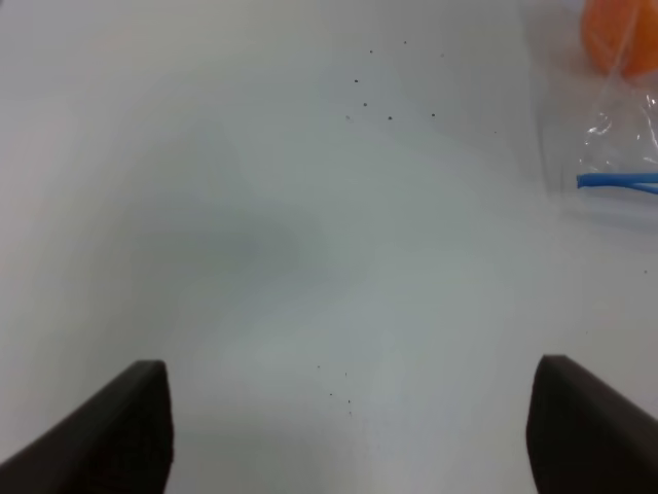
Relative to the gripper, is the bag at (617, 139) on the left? No
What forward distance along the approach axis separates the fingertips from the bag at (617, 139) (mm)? Roughly 370 millimetres
